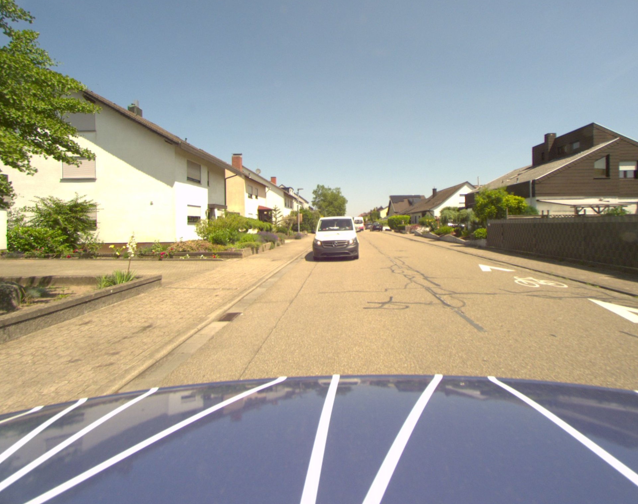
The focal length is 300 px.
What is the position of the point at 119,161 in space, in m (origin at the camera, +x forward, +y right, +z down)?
(17.24, -11.07, -5.12)

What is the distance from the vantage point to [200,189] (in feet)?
65.7

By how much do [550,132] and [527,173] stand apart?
4642 millimetres

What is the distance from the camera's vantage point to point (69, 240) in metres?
15.7

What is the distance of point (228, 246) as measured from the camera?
16.1 meters

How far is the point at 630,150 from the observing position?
61.9 feet

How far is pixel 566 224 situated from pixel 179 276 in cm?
1305

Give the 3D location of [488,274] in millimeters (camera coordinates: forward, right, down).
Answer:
(8381, 4802, 613)

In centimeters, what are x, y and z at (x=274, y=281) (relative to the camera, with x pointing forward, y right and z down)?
(906, -127, 84)

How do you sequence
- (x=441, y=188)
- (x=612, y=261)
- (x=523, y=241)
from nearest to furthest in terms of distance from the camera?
(x=612, y=261)
(x=523, y=241)
(x=441, y=188)

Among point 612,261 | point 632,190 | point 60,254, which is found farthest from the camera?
point 632,190

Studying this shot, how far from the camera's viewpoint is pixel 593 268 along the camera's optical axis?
843cm

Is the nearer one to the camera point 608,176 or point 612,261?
point 612,261

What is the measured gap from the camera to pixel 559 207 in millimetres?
18500

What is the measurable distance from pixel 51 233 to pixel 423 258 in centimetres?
1684

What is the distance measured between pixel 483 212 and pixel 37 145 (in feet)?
59.0

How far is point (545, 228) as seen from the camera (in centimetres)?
1098

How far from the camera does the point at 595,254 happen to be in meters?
8.86

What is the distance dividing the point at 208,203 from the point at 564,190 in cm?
2368

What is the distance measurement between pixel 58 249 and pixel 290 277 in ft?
41.2

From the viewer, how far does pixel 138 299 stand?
6922mm

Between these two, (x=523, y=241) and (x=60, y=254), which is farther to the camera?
(x=60, y=254)

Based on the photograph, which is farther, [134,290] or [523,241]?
[523,241]
